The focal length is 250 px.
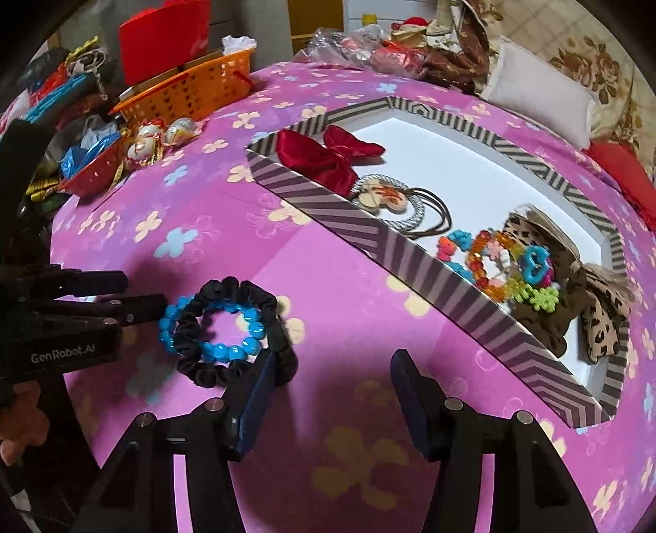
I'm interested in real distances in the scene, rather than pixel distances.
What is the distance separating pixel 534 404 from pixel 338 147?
0.245 meters

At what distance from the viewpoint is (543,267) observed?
10.6 cm

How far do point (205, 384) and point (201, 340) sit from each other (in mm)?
32

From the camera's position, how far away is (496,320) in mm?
101

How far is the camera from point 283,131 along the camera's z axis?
0.171 m

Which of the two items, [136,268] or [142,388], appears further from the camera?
[136,268]

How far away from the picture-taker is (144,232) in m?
0.197

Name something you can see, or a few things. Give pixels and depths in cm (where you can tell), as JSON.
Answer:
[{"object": "leopard bow", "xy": [593, 304]}, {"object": "red basket", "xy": [88, 174]}, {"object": "shell hair tie", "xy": [387, 197]}, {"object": "orange basket", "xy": [189, 92]}, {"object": "red bow", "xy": [328, 157], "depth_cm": 18.7}, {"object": "blue bead bracelet", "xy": [213, 328]}]

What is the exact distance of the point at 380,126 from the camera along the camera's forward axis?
0.265m

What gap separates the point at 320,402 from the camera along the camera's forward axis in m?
0.117

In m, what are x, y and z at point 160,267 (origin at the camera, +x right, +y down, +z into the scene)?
(-0.137, -0.019, 0.170)

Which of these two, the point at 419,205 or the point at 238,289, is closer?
the point at 238,289

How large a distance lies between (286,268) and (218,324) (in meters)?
0.056

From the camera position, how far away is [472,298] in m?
0.106

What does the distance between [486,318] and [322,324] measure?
8.8 cm

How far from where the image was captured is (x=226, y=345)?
13.5cm

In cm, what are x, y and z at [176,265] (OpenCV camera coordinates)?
(-11.9, -2.0, 17.0)

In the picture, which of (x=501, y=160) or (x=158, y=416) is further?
(x=501, y=160)
